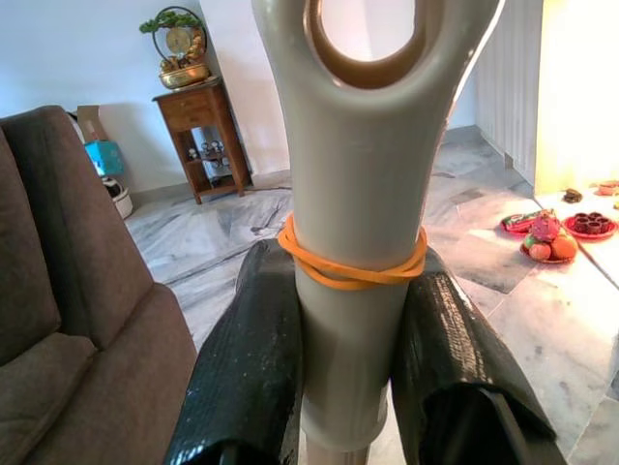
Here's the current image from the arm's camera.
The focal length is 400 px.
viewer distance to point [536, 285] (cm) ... 119.2
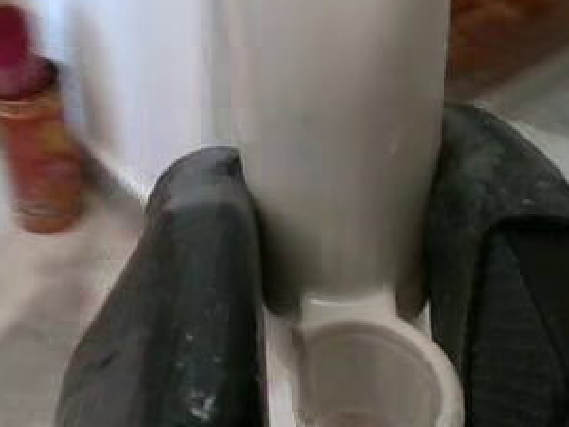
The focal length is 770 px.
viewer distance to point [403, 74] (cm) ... 7.1
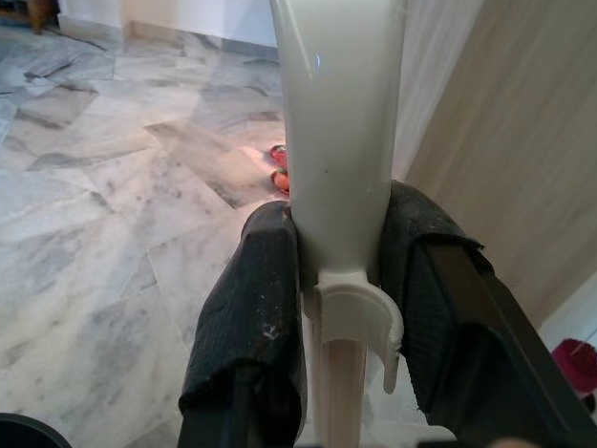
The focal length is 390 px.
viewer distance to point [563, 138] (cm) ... 60.5
